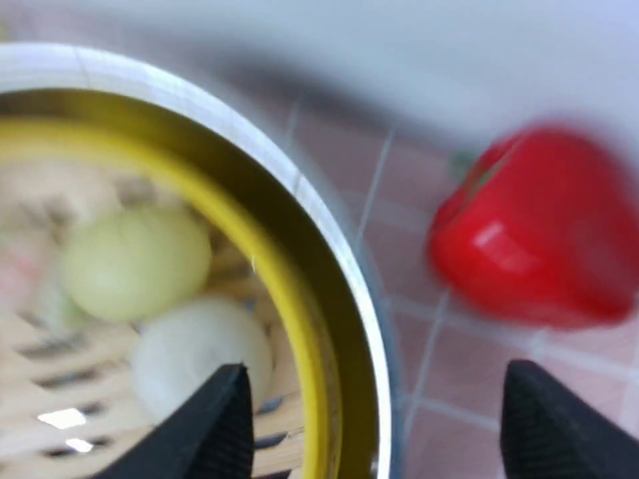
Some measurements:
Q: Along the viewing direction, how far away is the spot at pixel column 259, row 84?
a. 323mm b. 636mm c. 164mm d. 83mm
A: a.
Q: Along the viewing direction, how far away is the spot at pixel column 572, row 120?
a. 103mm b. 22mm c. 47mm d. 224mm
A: d.
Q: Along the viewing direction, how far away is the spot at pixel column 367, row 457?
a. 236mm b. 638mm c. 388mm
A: a.
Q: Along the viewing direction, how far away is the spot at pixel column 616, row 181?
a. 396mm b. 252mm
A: b.
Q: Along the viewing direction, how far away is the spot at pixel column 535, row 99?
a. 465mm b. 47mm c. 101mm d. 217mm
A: d.
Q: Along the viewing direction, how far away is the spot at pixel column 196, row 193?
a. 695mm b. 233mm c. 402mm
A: b.
